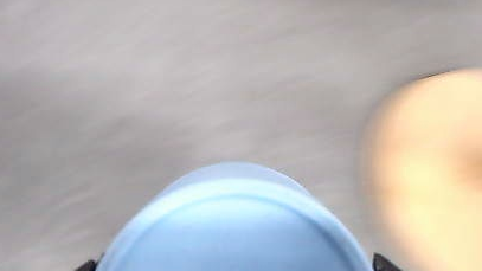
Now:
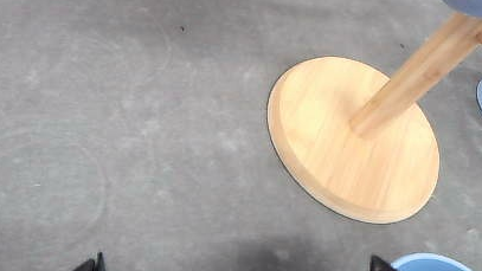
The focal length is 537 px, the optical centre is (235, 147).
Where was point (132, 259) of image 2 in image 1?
out of view
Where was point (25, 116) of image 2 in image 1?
[81, 177]
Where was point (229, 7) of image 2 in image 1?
[326, 6]
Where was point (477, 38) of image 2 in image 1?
out of view
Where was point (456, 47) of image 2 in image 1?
out of view
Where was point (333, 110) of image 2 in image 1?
[445, 155]
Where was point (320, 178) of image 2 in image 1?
[421, 251]
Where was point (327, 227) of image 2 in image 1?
out of view
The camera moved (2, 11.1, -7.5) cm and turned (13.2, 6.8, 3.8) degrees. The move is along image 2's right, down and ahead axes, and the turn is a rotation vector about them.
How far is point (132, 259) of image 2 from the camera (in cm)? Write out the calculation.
In image 1: out of view, so can't triangulate
Depth ≈ 32.8 cm
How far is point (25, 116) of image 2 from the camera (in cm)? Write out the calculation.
In image 1: (81, 177)
Lens distortion: small
With the camera's turn undone = (81, 177) rotated by (-13.2, -6.8, -3.8) degrees = (7, 323)
Disparity in y = 323 − 116 = 207 px
Pixels from centre = 323 − 147 = 176 px
Depth = (focal length × move down − pixels from centre × move ahead) / disparity = (537 × 11.1 − 176 × (-7.5)) / 207 = (5960.7 − (-1320)) / 207 = 7280.7 / 207 = 35.2 cm
